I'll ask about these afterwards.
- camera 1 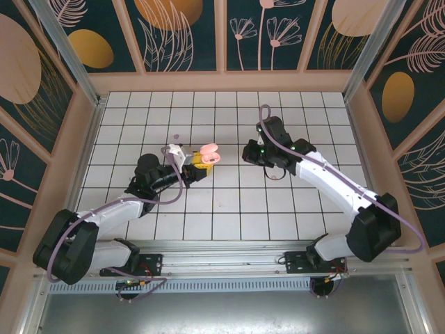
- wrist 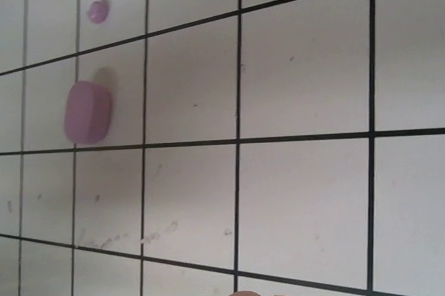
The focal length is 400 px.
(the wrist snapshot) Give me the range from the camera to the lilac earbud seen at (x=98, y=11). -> The lilac earbud seen at (x=98, y=11) sits about 37.9 centimetres away.
